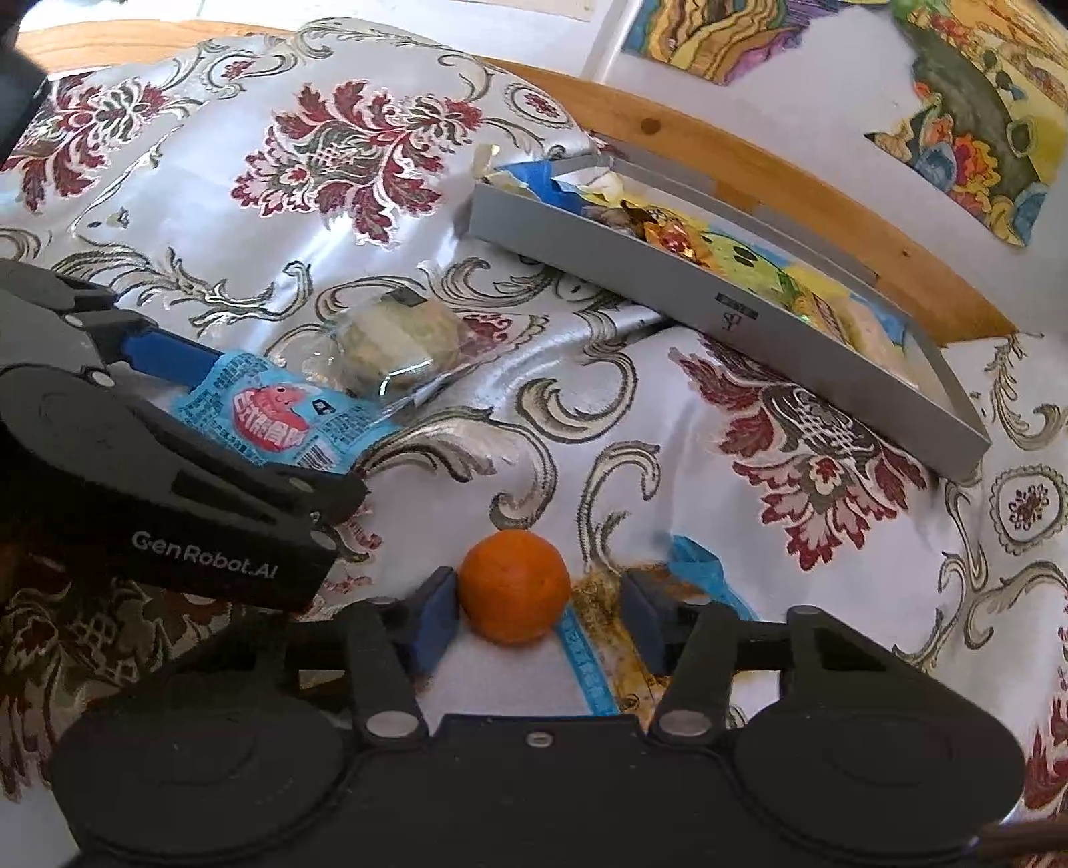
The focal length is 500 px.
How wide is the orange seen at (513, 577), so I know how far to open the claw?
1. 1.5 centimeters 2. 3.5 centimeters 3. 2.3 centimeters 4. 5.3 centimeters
2. 3.5 centimeters
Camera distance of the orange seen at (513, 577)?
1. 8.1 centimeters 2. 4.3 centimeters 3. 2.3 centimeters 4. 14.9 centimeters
4. 14.9 centimeters
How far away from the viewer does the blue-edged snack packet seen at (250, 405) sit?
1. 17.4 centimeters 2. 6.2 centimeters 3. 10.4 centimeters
1. 17.4 centimeters
